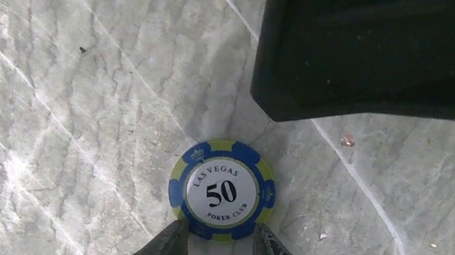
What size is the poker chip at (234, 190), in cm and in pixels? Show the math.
True size ≈ 4.0 cm
Edge pixels: (169, 190), (274, 190)
Size in the image = 274 - 169 = 105 px
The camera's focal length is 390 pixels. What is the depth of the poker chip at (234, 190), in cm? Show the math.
Depth = focal length * true size / size in the image = 390 * 4.0 / 105 = 14.9 cm
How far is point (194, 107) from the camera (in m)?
0.140
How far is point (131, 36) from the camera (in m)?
0.133
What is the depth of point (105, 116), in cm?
14.1
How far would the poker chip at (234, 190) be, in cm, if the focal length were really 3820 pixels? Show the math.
Depth = focal length * true size / size in the image = 3820 * 4.0 / 105 = 145.5 cm
